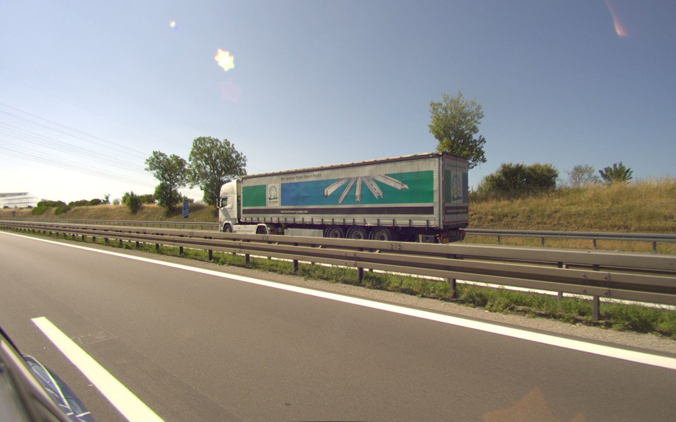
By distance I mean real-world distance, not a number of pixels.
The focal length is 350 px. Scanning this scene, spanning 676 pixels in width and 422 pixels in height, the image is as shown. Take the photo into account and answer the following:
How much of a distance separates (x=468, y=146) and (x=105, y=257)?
73.7 ft

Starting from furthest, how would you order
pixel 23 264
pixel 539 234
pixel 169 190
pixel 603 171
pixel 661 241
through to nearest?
1. pixel 169 190
2. pixel 603 171
3. pixel 539 234
4. pixel 661 241
5. pixel 23 264

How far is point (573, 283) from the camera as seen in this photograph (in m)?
4.62

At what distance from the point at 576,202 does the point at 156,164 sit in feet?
169

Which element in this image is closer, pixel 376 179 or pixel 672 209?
pixel 376 179

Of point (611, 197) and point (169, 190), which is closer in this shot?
point (611, 197)

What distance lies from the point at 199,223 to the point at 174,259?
108 feet

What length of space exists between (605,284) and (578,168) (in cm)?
2320

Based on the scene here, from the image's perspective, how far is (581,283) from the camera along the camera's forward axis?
458 cm

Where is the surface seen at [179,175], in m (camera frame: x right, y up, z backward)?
(-22.88, 4.95, -52.35)

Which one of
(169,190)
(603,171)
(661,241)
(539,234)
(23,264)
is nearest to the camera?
(23,264)

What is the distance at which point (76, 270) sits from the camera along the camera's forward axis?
9612 mm

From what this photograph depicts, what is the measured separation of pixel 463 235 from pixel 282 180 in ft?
33.7

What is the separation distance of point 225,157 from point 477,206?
35255mm

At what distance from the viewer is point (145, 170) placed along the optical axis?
51.7 m

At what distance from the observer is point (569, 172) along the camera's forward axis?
23769 mm

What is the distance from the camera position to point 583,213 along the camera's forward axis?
1892cm

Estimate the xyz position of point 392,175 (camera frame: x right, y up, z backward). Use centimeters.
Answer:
(255, 143, -1488)

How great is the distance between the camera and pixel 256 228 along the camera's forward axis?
21152mm

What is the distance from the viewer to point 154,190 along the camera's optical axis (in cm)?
5219

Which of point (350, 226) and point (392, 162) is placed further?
point (350, 226)

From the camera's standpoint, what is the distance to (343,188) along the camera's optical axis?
16.7 metres

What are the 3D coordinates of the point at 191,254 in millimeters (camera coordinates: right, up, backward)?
(-5126, -1567, -12742)
